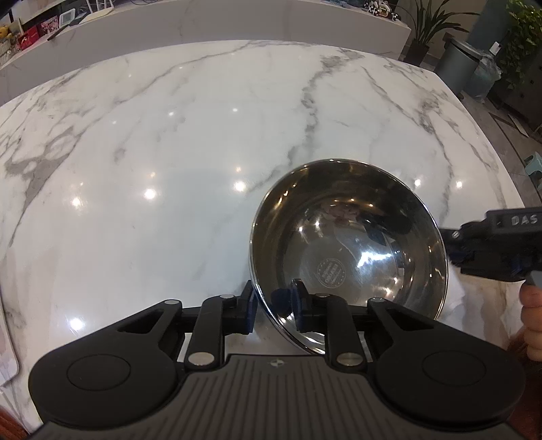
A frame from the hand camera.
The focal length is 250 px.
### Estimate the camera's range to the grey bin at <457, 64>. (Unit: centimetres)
107.8 cm

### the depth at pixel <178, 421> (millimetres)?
37 mm

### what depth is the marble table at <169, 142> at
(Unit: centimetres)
24.3 cm

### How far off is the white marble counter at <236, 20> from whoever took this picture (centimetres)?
96.5 cm

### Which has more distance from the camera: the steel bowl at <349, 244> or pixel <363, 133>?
pixel <363, 133>

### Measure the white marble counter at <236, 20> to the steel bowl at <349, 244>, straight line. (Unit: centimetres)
134.3 cm

